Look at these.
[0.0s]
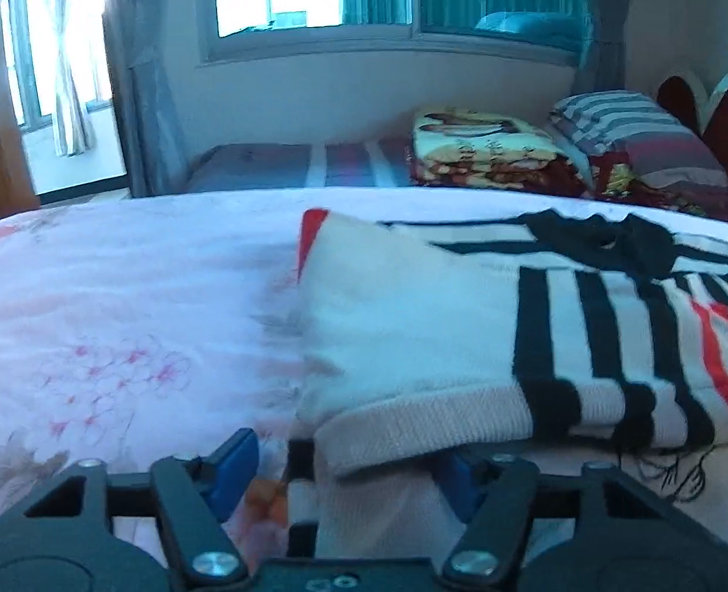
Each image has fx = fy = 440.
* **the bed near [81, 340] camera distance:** 211mm
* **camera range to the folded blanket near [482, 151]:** 1081mm
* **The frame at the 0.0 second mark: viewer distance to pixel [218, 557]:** 60mm
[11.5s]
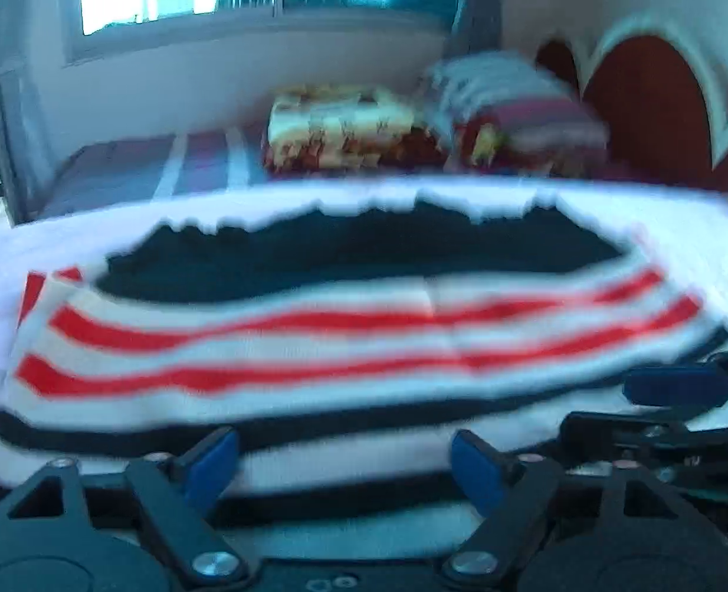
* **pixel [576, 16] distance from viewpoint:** 1406mm
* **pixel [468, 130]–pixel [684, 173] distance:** 719mm
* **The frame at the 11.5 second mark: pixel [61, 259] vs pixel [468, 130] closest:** pixel [61, 259]
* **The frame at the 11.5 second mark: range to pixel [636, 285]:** 272mm
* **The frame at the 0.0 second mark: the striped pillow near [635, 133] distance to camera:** 1111mm
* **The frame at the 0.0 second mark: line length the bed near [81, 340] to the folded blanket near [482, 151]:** 1070mm
